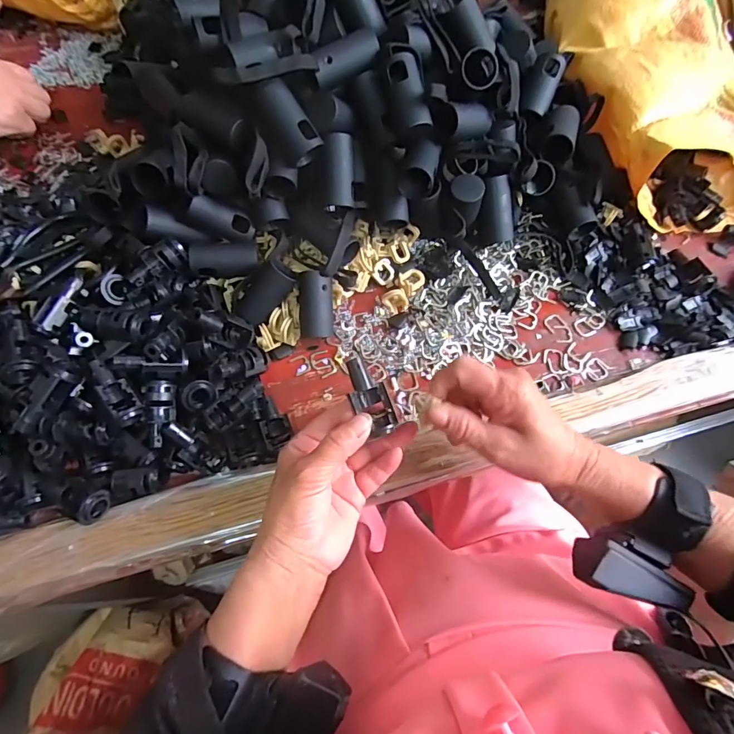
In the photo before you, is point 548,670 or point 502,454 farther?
point 502,454

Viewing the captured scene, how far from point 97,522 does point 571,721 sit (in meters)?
0.334

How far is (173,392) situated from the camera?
36.3cm

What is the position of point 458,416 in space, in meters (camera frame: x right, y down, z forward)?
(0.058, 0.032, 0.281)

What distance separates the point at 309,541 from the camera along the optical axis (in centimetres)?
26.4

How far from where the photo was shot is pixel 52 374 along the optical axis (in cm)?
31.6

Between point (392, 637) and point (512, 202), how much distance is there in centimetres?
38.6

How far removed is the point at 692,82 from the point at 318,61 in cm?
38.0

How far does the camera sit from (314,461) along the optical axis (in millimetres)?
265

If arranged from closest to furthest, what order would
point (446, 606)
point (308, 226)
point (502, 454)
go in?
point (502, 454)
point (446, 606)
point (308, 226)

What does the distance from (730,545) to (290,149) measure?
0.414m

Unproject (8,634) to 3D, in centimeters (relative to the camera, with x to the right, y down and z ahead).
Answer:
(-54.8, 40.9, 68.0)

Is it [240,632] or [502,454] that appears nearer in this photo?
[240,632]

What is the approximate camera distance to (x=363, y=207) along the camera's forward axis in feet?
1.358

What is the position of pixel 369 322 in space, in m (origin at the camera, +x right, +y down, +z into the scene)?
(0.002, -0.044, 0.439)

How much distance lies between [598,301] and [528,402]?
236 mm

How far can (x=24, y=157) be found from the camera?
1.665 feet

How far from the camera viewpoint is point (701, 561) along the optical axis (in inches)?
10.86

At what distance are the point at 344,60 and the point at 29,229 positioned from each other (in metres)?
0.338

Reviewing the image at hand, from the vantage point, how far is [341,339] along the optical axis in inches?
16.95

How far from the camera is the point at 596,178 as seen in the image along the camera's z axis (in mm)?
427

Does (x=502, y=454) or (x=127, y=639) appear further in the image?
(x=127, y=639)

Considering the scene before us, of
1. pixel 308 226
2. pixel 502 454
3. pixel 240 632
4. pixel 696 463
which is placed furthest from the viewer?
pixel 696 463
